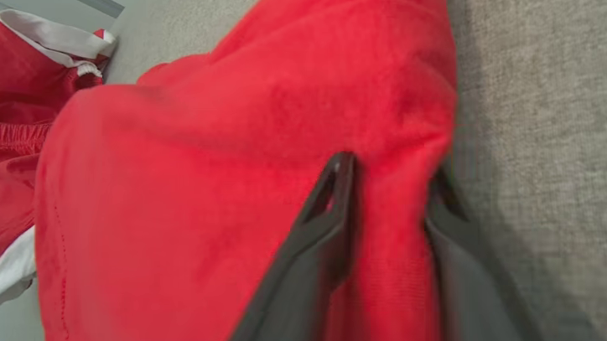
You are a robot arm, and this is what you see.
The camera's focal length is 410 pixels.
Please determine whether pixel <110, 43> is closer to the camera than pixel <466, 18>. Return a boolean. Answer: False
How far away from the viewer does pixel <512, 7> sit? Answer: About 10.3 cm
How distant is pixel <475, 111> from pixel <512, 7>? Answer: About 3.1 cm
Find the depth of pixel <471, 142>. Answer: About 10.5 cm
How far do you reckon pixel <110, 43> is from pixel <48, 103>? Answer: About 7.5 cm
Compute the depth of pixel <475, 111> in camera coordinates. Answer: About 10.6 cm
